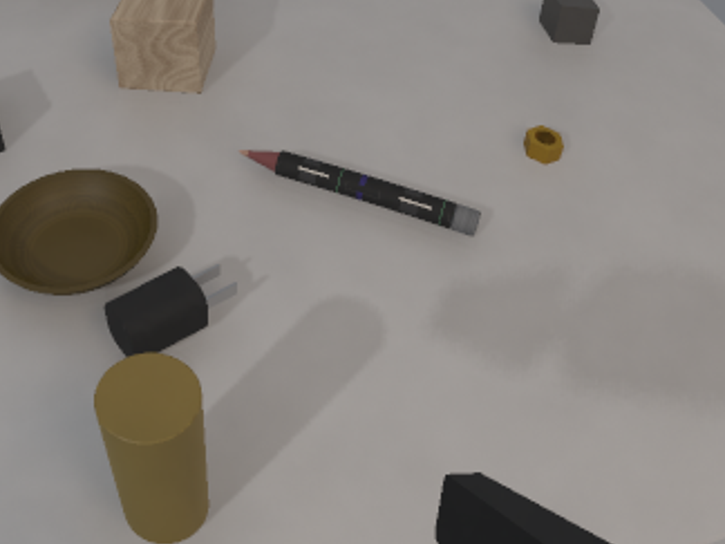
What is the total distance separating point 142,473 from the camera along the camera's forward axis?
0.221m

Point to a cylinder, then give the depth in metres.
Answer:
[155, 444], 0.209 metres

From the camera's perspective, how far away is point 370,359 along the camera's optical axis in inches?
12.96

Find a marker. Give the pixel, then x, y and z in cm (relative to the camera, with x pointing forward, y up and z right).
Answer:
[370, 189], at (38.2, 3.9, 0.4)

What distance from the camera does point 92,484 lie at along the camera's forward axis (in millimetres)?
274

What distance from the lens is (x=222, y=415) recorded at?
0.992 ft

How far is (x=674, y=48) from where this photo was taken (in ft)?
1.774

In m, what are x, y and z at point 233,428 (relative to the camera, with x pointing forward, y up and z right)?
(0.299, -0.060, -0.049)

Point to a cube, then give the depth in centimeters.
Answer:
[164, 34], 40.8 centimeters

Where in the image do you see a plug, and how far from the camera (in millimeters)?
(164,310), 303 millimeters

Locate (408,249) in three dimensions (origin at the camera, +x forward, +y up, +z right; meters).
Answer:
(0.374, 0.010, 0.022)

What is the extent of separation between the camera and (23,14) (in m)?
0.489

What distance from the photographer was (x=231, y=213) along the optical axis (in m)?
0.376

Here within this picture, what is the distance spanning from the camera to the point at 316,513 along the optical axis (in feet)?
0.919

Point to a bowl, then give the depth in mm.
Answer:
(72, 231), 352 mm
